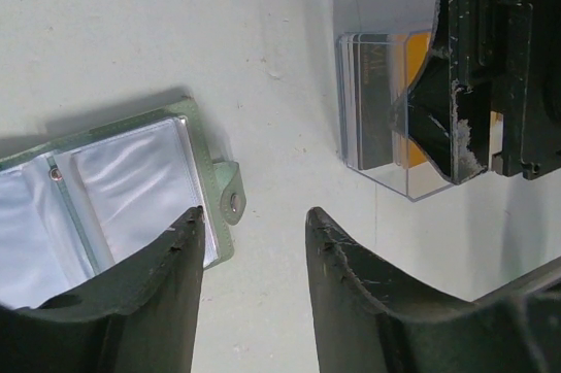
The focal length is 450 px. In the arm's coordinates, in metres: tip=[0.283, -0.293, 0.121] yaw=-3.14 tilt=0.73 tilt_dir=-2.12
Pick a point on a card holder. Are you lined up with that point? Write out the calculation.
Card holder: at (5, 230)
Where the gripper would land if lowered vertically: (173, 153)
Offset right in the picture ≈ -0.085 m
Offset up in the picture ≈ -0.030 m
Picture right, in the arm's axes = (cos(yaw), sin(yaw)) = (cos(-3.14), sin(-3.14)) = (-1.000, -0.002)
Picture up, in the arm's axes = (-sin(yaw), cos(yaw)) = (0.002, -1.000)
Move = offset right × picture right + offset up × picture up = -0.085 × (-1.000, -0.002) + (-0.030) × (0.002, -1.000) = (0.085, 0.030) m
Target = tip + move = (0.283, -0.293) + (0.085, 0.030) = (0.368, -0.263) m
Length of the move = √(0.085² + 0.030²) = 0.090 m
Lined up (within 0.02 m)? 0.090 ≥ 0.02, so no
